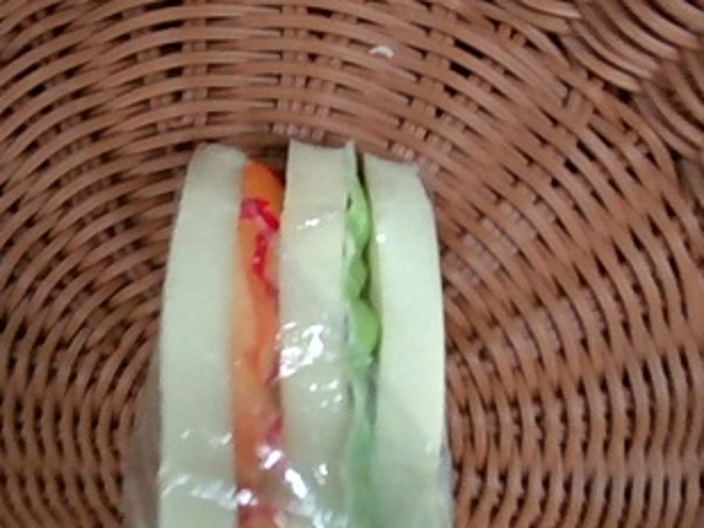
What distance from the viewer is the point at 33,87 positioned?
18.6 centimetres

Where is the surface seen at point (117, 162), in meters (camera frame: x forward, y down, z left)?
(0.189, -0.022, 0.051)

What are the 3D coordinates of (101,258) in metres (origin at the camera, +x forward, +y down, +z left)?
(0.194, -0.001, 0.056)

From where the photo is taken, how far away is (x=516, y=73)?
0.19 metres

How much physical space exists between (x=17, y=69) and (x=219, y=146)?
0.05m

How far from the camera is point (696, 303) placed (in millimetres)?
201

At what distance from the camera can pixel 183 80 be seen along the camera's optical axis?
0.607 ft

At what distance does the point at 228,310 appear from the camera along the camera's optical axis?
152mm

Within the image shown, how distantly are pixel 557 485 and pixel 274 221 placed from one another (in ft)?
0.32

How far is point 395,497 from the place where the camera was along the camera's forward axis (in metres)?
0.15

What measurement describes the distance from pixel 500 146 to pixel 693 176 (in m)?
0.04

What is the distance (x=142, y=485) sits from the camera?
0.16 m

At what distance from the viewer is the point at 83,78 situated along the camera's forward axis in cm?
18.5

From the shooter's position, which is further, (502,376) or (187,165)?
(502,376)

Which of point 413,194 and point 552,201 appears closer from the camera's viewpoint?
point 413,194

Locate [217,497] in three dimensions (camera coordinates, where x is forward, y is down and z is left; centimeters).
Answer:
(14.0, 3.8, 2.2)

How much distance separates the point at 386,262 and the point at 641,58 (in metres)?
0.07

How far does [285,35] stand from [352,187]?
3.9 centimetres

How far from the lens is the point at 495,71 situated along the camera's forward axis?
0.619ft

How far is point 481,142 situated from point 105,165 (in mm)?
80
